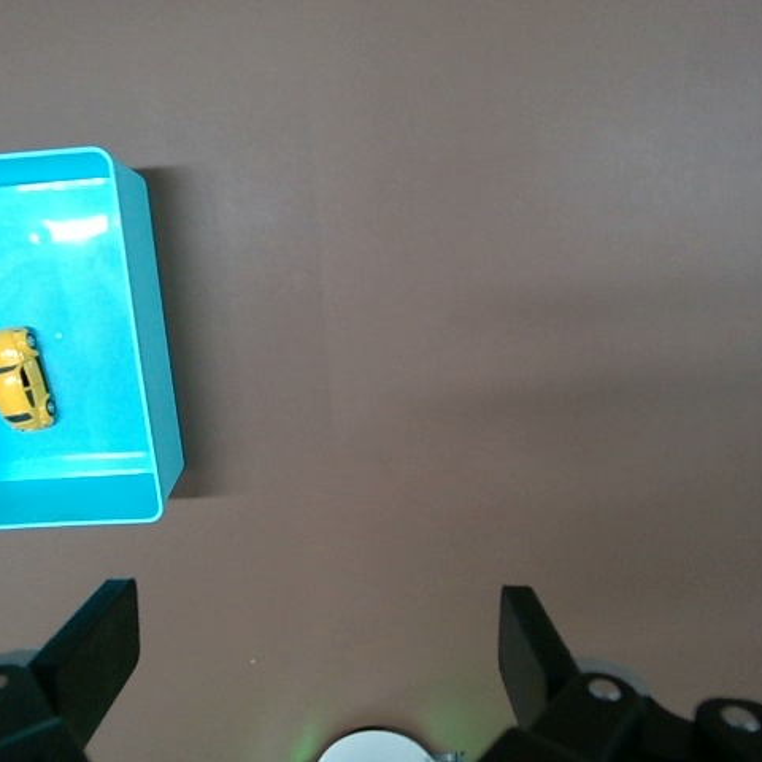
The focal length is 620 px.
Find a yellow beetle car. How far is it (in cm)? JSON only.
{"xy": [16, 378], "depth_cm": 59.7}
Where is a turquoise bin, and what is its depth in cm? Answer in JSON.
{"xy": [156, 350], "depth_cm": 57.4}
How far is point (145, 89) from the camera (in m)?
0.562
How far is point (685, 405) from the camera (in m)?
0.621
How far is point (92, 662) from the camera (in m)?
0.126
